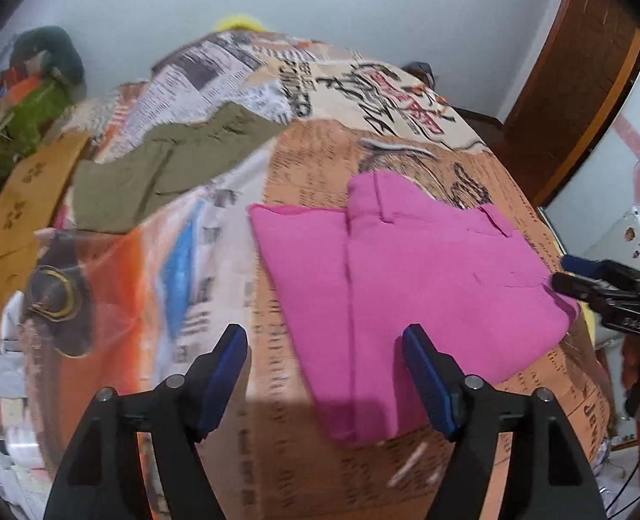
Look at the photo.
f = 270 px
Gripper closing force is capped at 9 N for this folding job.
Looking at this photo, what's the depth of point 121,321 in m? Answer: 0.199
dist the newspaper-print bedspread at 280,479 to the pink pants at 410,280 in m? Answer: 0.134
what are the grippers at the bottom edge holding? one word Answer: Nothing
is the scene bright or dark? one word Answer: Bright
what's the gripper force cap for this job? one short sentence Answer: The gripper force cap is 9 N.
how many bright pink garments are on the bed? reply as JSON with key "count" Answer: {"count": 1}
